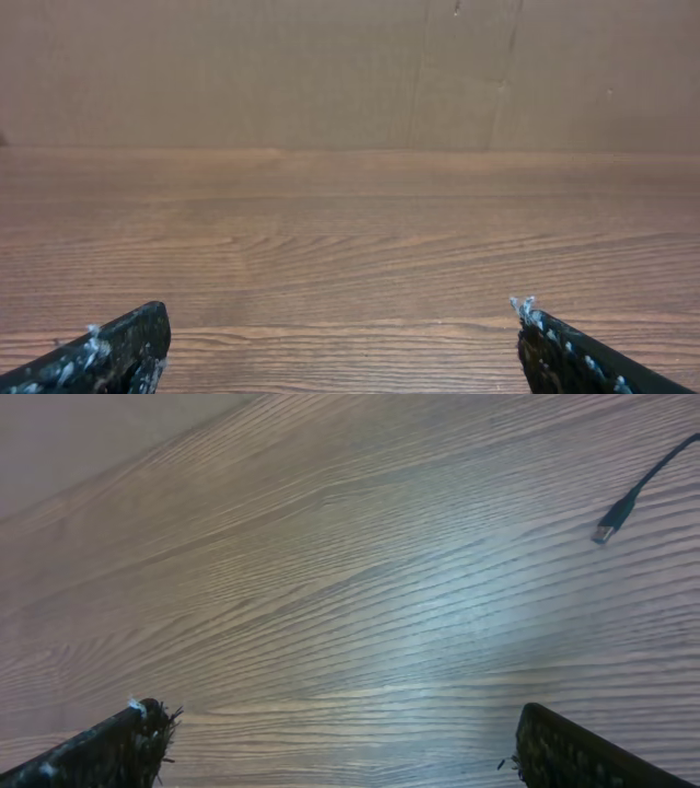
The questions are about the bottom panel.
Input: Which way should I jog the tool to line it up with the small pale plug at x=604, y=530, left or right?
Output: Right, judging by the image.
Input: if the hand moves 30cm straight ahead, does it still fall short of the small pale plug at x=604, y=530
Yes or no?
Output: No.
